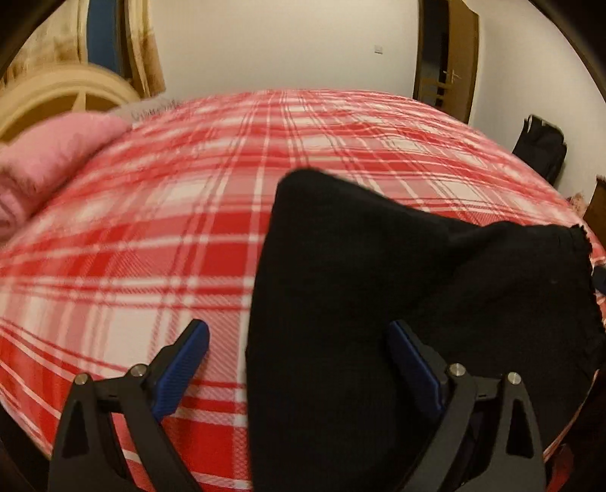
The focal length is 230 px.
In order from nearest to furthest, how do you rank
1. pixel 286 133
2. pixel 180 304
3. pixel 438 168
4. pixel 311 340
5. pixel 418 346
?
pixel 418 346
pixel 311 340
pixel 180 304
pixel 438 168
pixel 286 133

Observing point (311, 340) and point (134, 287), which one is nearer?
point (311, 340)

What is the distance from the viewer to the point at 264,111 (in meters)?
0.53

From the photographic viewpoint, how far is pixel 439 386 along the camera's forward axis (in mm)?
60

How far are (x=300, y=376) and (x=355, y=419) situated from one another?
0.03m

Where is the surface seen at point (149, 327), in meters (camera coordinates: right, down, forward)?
(-0.092, 0.043, 0.120)

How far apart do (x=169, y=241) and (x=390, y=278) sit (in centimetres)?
16.6

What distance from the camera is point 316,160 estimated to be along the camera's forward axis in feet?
0.94

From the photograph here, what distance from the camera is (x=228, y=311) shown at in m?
0.13

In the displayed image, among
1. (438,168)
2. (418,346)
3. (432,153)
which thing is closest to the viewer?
(418,346)

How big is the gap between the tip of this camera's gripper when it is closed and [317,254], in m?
0.04

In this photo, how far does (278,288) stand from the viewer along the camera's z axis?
0.13 metres

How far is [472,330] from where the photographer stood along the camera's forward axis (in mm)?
108

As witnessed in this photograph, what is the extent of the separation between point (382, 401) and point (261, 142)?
36.4 centimetres

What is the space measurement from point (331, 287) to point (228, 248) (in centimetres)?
8.1

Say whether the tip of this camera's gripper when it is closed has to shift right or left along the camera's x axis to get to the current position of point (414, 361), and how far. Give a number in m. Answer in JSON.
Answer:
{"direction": "right", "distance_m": 0.049}

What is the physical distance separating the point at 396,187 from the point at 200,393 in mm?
258

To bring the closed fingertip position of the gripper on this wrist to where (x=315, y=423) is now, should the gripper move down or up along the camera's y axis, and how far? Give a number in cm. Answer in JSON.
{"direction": "down", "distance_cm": 3.8}

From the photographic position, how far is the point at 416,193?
0.734 ft

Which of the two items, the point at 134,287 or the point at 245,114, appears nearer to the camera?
the point at 134,287

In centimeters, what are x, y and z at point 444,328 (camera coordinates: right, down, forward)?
(8.8, 4.2, 11.3)

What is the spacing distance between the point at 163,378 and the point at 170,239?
0.13 metres

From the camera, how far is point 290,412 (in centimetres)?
8.7

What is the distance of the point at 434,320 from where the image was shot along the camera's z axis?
0.384 feet

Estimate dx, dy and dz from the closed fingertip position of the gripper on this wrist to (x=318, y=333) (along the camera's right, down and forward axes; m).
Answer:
(0.012, 0.004, -0.018)

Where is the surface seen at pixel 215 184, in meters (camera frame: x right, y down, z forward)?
(-0.087, -0.080, 0.233)

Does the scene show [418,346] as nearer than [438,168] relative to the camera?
Yes
